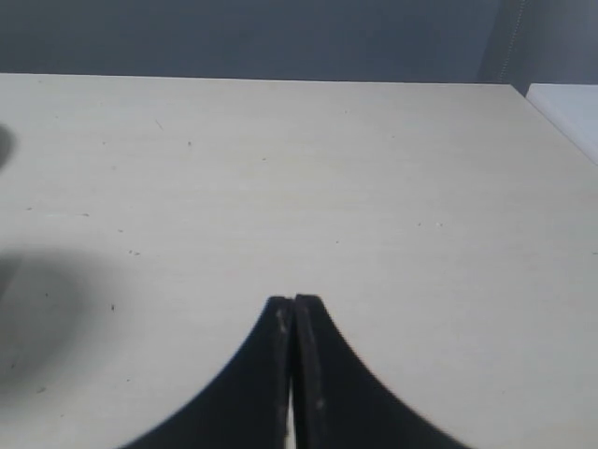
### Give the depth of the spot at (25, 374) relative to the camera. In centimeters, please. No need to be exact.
about 28 cm

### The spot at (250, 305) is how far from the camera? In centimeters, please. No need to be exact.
about 33 cm

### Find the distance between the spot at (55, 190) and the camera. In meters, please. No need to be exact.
about 0.42 m

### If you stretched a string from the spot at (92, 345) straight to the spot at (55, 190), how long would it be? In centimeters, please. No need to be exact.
about 19 cm

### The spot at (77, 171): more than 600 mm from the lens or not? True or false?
false

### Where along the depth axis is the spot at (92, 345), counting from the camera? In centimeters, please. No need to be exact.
about 30 cm

